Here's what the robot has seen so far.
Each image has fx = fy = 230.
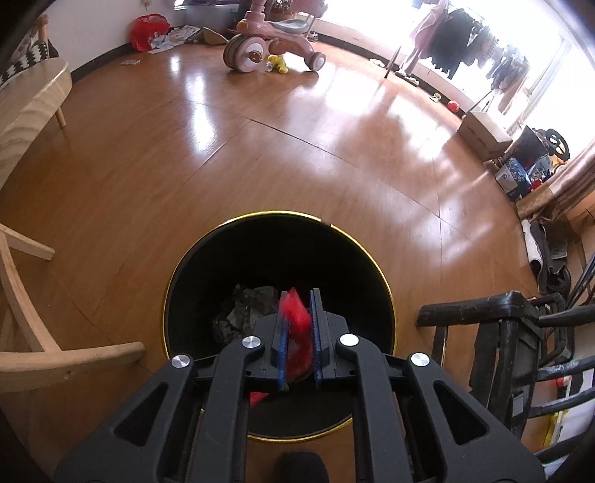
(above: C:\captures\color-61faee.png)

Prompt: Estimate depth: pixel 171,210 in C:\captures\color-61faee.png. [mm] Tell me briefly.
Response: Looks like 492 mm.

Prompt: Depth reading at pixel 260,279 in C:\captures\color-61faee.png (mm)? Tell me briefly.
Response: About 377 mm.

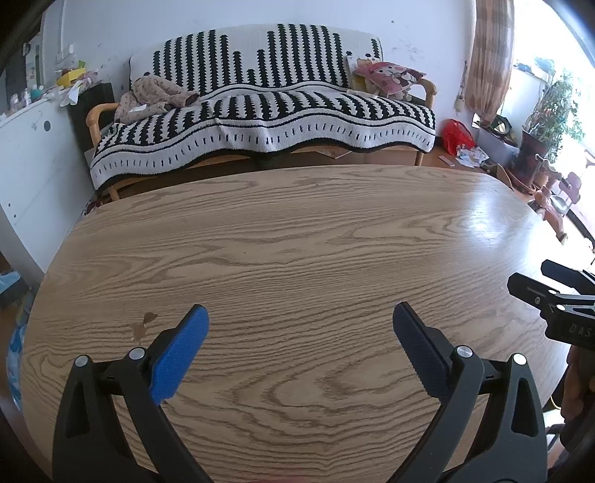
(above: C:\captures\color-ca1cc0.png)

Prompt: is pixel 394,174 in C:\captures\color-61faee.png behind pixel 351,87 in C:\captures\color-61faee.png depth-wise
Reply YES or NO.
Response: NO.

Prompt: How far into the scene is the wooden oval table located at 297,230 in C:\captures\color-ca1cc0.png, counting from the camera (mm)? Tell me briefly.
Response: Depth: 300 mm.

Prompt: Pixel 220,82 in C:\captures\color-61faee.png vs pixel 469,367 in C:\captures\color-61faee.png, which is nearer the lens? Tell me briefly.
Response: Looks like pixel 469,367 in C:\captures\color-61faee.png.

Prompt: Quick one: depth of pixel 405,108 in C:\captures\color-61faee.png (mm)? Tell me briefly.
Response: Close to 1292 mm.

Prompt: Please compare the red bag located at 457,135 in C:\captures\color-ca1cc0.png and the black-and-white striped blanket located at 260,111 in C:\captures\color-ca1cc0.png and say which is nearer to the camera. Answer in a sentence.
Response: It looks like the black-and-white striped blanket is nearer.

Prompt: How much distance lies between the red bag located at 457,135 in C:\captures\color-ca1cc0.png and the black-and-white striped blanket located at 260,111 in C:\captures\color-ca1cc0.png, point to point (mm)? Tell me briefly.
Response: roughly 1973 mm

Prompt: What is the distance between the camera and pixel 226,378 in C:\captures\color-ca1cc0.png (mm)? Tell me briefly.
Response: Around 167 mm.

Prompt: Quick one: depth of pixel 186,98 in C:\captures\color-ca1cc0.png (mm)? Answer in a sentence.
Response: It's roughly 783 mm from the lens.

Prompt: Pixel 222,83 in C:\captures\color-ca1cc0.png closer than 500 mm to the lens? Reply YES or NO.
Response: NO.

